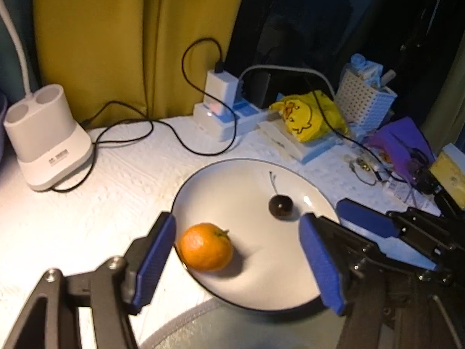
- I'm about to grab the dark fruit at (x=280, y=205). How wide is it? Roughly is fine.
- For the dark fruit at (x=280, y=205), the width is 1 inch.
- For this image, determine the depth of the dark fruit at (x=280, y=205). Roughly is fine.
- The camera is separated from the dark fruit at (x=280, y=205) by 10 inches.
